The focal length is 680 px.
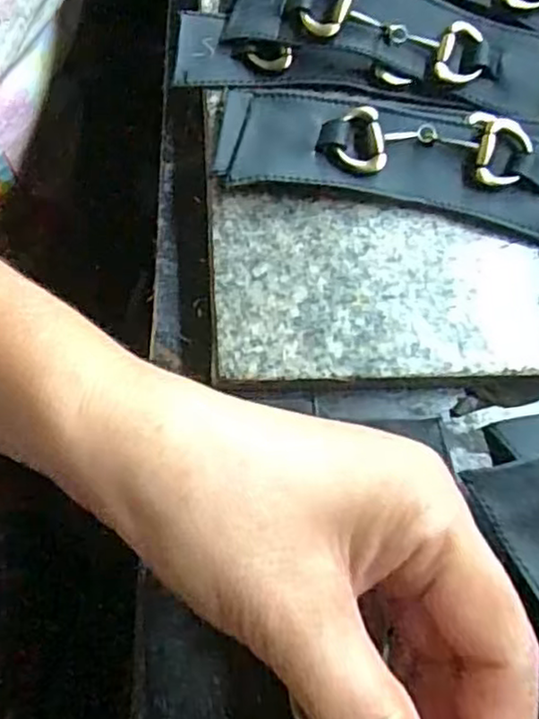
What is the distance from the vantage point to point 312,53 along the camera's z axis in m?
0.269

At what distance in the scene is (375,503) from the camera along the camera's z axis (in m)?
0.165

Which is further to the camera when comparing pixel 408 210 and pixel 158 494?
pixel 408 210

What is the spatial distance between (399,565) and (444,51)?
0.662 feet

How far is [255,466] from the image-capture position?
0.163 metres

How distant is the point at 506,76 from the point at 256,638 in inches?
9.14

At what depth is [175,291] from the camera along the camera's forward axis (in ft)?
0.873

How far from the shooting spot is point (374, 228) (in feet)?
0.866

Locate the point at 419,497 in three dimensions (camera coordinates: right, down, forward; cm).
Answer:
(3.3, 3.0, 16.8)

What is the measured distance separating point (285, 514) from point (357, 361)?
0.099 m

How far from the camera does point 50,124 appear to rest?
44.9 centimetres

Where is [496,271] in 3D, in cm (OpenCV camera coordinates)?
(8.3, -3.5, 26.7)

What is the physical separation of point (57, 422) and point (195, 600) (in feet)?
0.178

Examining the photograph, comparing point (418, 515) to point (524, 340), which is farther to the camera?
point (524, 340)

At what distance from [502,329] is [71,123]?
13.17 inches

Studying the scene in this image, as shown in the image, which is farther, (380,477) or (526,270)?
(526,270)

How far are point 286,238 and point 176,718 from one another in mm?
165

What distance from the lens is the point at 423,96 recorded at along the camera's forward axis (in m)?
0.275

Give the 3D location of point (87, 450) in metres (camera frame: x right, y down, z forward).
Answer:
(-0.046, 0.022, 0.168)

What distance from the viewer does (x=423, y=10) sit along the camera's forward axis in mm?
271

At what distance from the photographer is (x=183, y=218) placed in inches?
10.82
